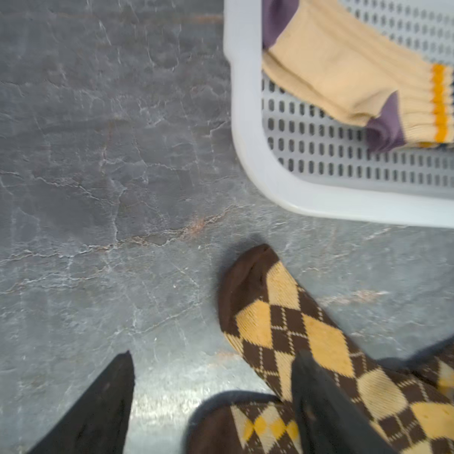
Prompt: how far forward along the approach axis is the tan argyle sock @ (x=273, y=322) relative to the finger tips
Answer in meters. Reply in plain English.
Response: In the gripper's forward direction, the gap from the tips to the tan argyle sock @ (x=273, y=322) measures 0.089 m.

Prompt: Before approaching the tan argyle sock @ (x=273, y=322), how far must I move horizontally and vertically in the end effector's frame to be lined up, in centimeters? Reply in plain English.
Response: The alignment correction needed for the tan argyle sock @ (x=273, y=322) in the gripper frame is 5.4 cm to the right and 7.2 cm down.

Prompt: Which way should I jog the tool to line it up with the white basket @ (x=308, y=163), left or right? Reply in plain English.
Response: Compared with the jaws, the white basket @ (x=308, y=163) is off to the right.

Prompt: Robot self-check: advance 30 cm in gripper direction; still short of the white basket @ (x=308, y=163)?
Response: nope

